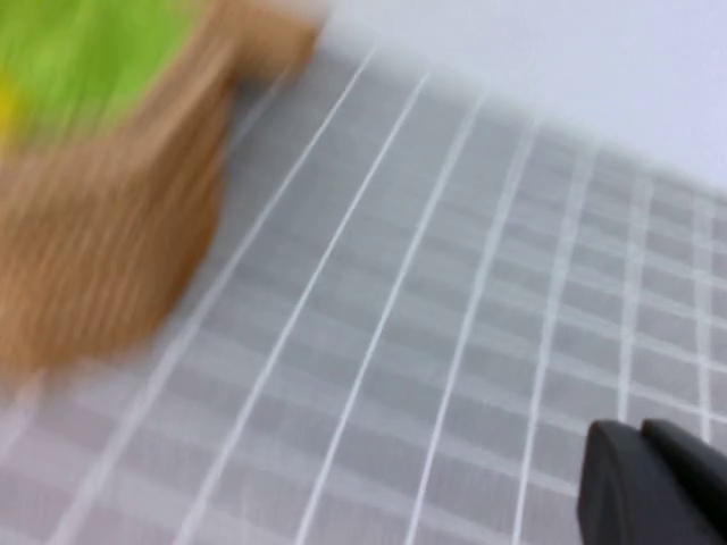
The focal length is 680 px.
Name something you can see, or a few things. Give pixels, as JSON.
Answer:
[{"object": "blurred basket", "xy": [102, 249]}]

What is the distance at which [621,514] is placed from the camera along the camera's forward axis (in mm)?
87

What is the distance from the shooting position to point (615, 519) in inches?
3.59

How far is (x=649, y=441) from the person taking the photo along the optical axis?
0.344 ft

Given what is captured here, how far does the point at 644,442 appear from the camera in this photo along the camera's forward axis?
0.104 m

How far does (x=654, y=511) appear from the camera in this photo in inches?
3.38

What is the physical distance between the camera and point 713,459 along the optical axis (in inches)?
3.92

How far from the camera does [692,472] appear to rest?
0.096 meters

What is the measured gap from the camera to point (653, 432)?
0.108 meters
